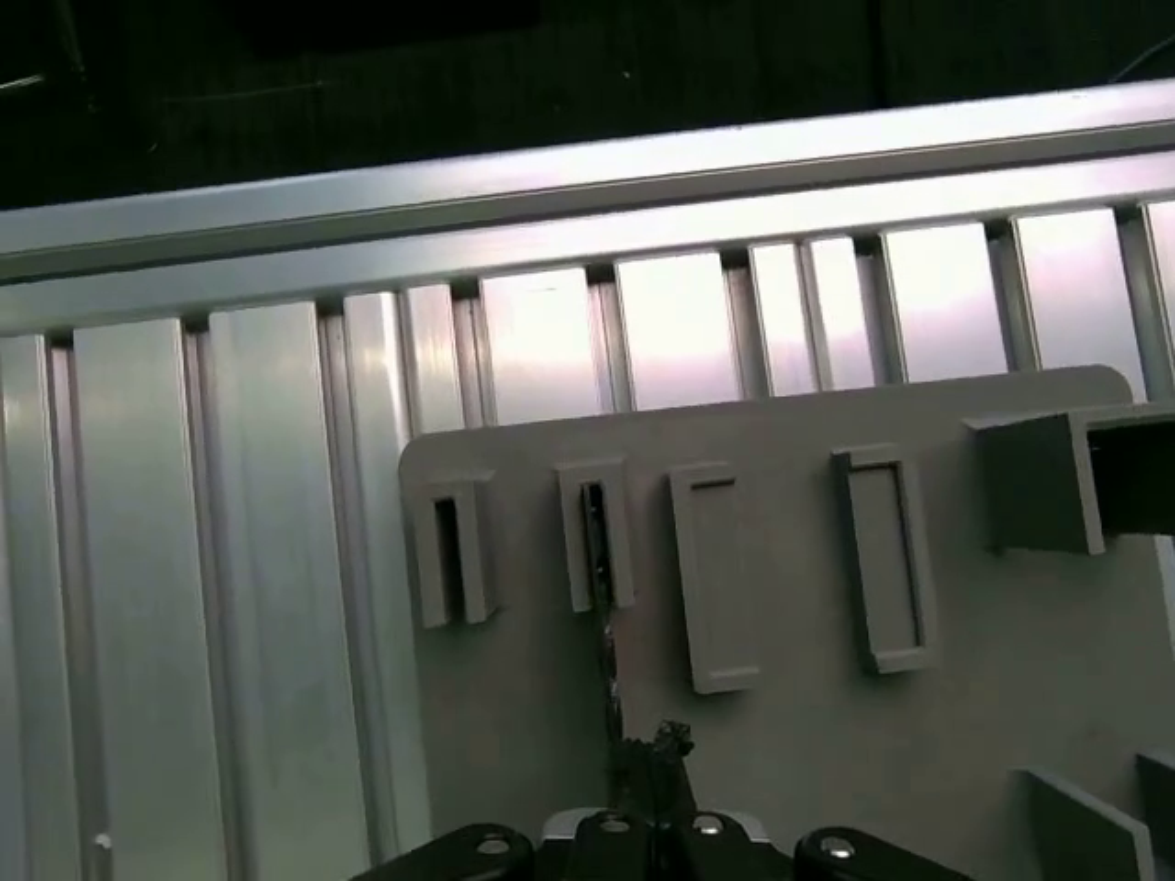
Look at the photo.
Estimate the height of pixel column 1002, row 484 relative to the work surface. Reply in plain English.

It's 1.7 centimetres up.

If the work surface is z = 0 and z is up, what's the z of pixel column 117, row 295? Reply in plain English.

Its height is 0.0 centimetres.

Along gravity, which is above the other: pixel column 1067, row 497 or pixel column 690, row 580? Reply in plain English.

It's pixel column 1067, row 497.

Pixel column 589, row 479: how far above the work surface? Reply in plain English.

Its height is 2.8 centimetres.

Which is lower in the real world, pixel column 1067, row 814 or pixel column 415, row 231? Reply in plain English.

Pixel column 415, row 231 is lower.

